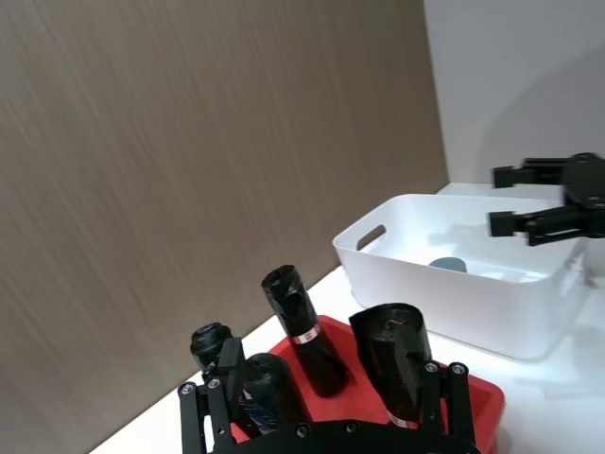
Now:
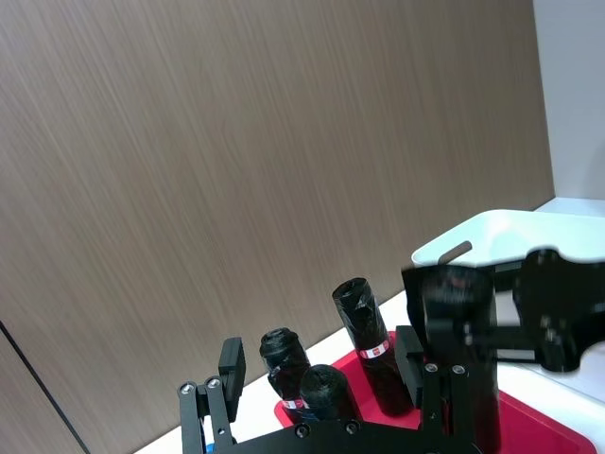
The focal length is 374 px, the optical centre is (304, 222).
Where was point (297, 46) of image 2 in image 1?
[209, 31]
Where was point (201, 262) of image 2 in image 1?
[114, 263]
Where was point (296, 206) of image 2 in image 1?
[215, 198]
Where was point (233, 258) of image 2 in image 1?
[150, 256]
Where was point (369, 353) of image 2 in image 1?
[301, 338]
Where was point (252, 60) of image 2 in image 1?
[161, 42]
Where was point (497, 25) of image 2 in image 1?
[397, 23]
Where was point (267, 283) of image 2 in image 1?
[189, 280]
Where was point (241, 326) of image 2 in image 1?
[161, 326]
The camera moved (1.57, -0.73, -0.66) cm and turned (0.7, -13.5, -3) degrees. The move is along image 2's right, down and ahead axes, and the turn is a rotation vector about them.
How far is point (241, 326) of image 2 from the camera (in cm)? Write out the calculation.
In image 1: (161, 326)
Lens distortion: small
Corrected for the turn = (161, 326) rotated by (-0.7, 13.5, 3) degrees = (250, 320)
Parallax in x = 250 - 241 = 9 px, too small to triangulate
Estimated depth: about 55.8 cm
